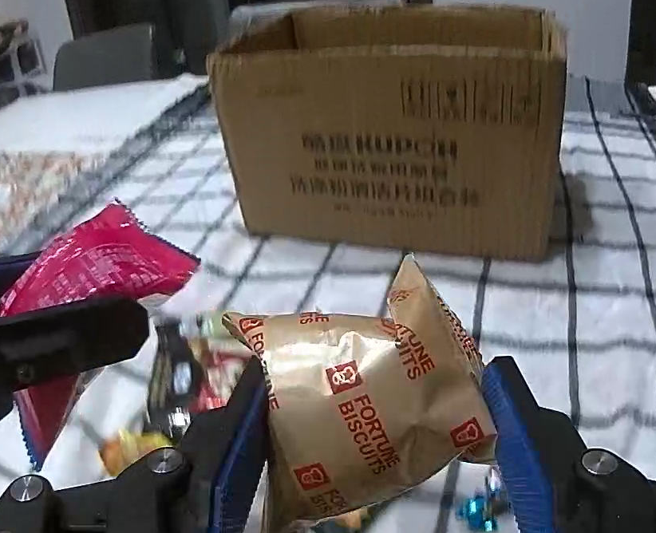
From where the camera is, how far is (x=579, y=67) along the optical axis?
1.23m

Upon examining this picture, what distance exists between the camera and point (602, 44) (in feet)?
3.80

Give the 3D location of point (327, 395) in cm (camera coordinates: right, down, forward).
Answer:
(0.0, 2.7, 10.1)

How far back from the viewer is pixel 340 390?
0.10 meters

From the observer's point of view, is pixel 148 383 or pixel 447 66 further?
pixel 148 383

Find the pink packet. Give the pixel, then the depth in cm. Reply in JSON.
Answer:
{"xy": [94, 275], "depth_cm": 12.6}

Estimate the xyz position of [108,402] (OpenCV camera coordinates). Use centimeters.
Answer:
(-14.0, 8.7, 28.2)

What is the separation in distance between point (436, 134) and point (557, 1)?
4.003 feet

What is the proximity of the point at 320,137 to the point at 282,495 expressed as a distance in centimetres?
25.0

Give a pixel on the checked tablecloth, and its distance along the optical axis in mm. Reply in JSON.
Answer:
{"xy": [613, 323], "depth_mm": 268}

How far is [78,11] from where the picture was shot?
69.24 inches

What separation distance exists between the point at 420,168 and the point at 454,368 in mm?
218

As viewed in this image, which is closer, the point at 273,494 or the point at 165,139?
the point at 273,494

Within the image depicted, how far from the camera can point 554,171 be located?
0.894 ft

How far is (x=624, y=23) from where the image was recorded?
3.572 ft

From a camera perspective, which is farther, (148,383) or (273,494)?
(148,383)

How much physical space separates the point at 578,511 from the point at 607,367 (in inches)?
8.45

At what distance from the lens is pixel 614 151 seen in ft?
1.42

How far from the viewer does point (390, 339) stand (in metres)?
0.10
